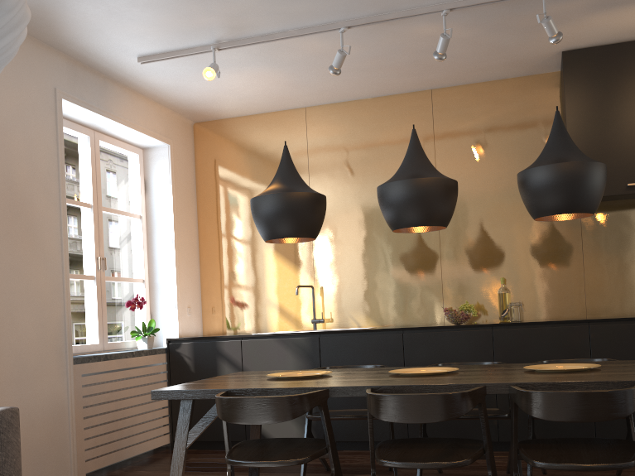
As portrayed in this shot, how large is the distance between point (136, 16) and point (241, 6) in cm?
62

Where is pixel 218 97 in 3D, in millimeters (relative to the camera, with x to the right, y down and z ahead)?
(-793, -1116, 5954)

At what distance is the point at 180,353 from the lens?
18.8 feet

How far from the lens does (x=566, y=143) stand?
3514 millimetres

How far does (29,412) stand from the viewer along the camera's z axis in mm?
4206

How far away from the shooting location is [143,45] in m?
4.82

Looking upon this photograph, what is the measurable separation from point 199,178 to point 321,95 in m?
1.36

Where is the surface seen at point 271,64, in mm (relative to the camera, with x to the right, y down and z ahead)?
(-322, -1214, 5287)

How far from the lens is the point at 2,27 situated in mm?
1411

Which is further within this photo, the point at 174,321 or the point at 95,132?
the point at 174,321

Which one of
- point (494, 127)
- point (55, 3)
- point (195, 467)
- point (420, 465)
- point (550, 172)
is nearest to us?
point (420, 465)

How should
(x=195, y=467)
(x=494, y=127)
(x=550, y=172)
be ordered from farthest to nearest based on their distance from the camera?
(x=494, y=127) → (x=195, y=467) → (x=550, y=172)

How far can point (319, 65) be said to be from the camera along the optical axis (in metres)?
5.36

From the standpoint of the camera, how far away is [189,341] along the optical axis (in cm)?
574

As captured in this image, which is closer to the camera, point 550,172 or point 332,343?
point 550,172

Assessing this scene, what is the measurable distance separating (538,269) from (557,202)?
237 centimetres

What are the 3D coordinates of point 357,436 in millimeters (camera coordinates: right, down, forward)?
(290, 1450, 5249)

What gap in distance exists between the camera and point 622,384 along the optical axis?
288cm

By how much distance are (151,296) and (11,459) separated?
292 centimetres

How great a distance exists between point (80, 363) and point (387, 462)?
257 centimetres

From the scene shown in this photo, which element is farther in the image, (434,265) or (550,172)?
(434,265)

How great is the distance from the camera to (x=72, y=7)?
4199mm

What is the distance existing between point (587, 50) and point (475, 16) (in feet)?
3.65
